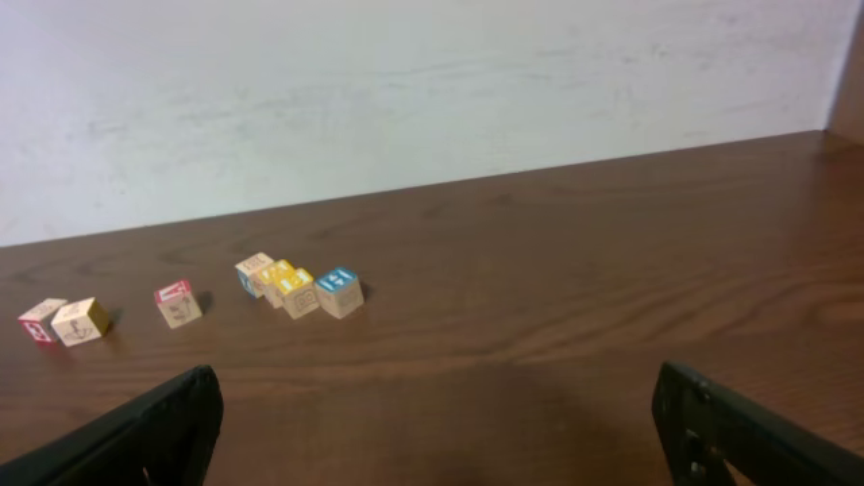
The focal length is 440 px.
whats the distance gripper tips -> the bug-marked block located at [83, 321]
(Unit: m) 0.445
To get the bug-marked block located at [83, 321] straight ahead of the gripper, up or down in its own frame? down
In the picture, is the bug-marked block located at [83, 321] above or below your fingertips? above
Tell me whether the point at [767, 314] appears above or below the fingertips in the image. above
